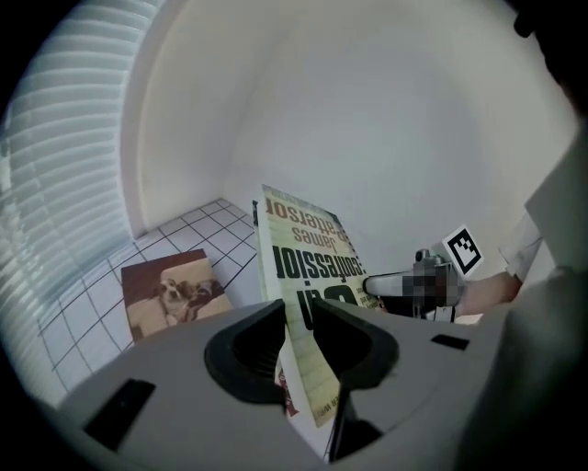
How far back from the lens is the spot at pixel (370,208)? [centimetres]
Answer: 34.9
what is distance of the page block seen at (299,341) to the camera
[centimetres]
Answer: 9.2
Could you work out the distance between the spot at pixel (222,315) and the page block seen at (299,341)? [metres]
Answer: 0.064
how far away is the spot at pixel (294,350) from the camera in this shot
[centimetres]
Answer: 8.7
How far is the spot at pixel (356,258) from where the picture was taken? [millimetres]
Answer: 173
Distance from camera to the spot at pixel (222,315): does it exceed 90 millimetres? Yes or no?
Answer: no
